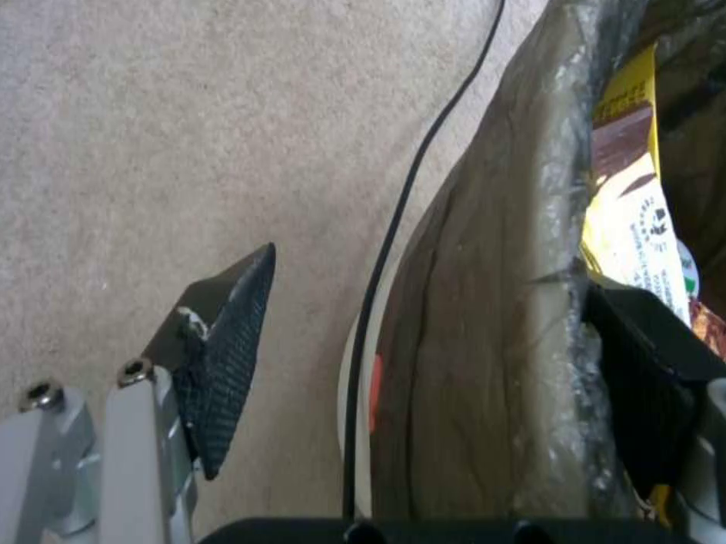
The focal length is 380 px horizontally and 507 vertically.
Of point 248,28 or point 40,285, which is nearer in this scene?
point 40,285

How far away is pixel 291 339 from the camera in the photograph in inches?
11.82

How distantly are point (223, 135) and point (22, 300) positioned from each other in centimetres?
15.9

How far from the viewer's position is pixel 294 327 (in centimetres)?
30.3

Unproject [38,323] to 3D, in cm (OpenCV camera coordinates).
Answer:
(-21.5, 2.6, 24.7)

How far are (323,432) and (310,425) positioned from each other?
0.038 ft

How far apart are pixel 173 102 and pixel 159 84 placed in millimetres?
14

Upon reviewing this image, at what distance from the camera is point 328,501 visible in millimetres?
289

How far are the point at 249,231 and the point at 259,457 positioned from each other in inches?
5.12

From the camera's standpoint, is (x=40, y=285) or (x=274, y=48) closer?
(x=40, y=285)

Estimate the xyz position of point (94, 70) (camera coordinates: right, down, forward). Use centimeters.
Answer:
(-20.1, -11.3, 27.9)

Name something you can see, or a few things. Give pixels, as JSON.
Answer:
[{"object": "yellow wrapper", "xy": [634, 217]}]

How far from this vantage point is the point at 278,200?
1.024 feet

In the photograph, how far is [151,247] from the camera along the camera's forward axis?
0.275m

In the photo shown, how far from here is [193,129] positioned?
29.7cm

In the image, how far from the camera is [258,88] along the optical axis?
1.048 feet

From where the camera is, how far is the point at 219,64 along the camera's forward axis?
310 millimetres
